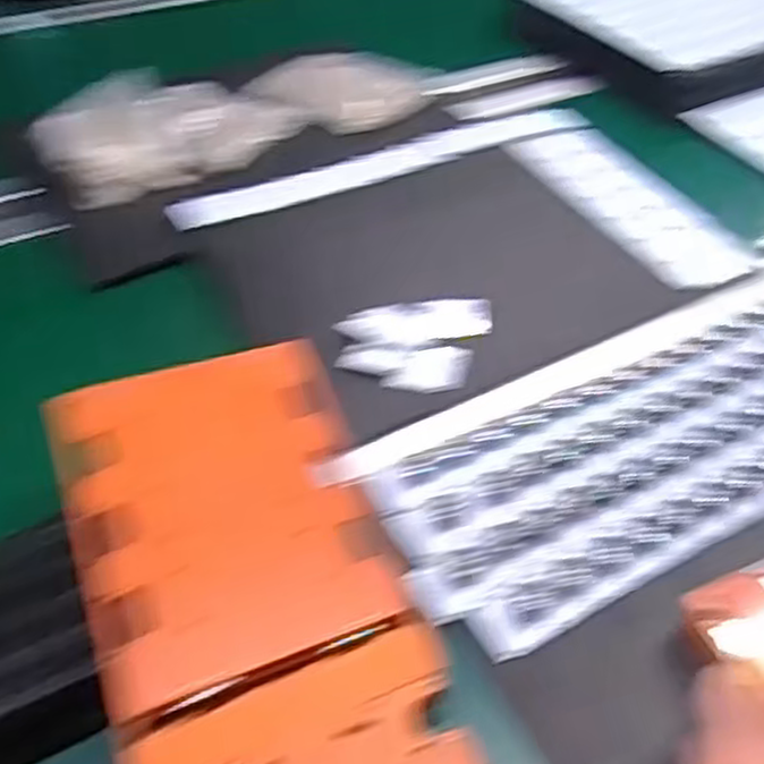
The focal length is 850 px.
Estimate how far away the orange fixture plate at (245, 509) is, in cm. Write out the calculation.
Opposite edges: (157, 370), (245, 677)
Physical size ≈ 20.3 cm
Size in the image = √((245 - 157)² + (677 - 370)²) = 319 px
Distance = focal length · physical size / size in the image = 850 · 20.3 / 319 = 54.1 cm
